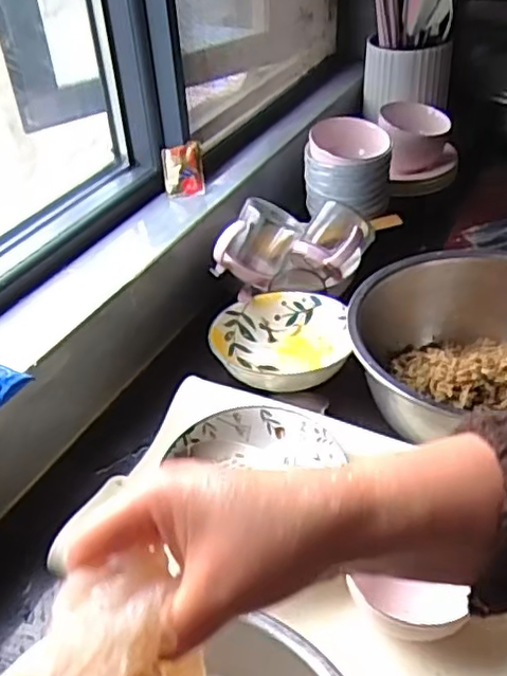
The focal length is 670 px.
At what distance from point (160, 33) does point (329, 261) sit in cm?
37.6

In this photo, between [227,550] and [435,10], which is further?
[435,10]

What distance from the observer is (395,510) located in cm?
26.0

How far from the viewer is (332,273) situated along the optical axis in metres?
0.906

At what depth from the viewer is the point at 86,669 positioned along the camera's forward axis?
0.235 meters

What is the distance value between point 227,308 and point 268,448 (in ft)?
0.776

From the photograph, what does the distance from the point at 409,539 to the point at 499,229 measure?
87.1cm

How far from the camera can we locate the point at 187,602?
24.2 cm

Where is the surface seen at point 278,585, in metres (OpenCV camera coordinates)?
(0.009, 0.092, 0.248)

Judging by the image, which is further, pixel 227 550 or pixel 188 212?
pixel 188 212

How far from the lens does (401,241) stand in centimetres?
117.8

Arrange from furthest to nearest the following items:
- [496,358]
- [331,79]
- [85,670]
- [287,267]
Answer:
[331,79] > [287,267] > [496,358] > [85,670]

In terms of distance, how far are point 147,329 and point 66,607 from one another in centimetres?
61.2

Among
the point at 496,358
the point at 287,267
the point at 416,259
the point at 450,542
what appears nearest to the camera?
the point at 450,542

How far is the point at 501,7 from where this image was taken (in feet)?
4.783

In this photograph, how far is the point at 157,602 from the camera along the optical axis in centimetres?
24.8

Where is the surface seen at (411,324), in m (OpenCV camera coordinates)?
(0.194, -0.016, 0.841)

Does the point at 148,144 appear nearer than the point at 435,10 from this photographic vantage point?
Yes

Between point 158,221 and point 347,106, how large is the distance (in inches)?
23.57

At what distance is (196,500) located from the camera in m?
0.257

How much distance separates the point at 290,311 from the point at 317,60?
761 mm

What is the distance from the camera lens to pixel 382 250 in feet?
3.803

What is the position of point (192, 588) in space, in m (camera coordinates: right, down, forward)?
(-0.023, 0.092, 0.243)
